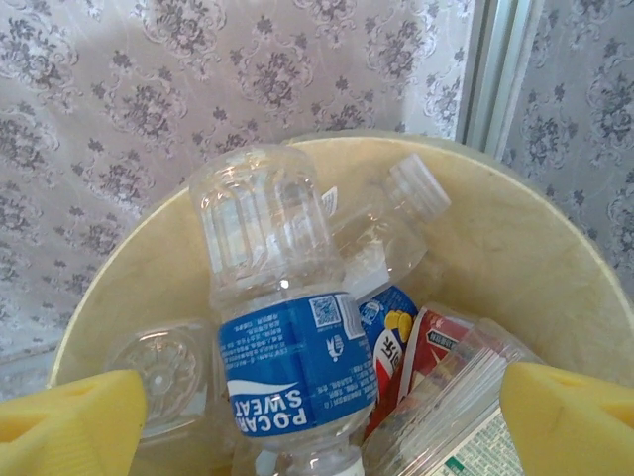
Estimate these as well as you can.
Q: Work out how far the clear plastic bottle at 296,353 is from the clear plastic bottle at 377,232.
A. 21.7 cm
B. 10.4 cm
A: B
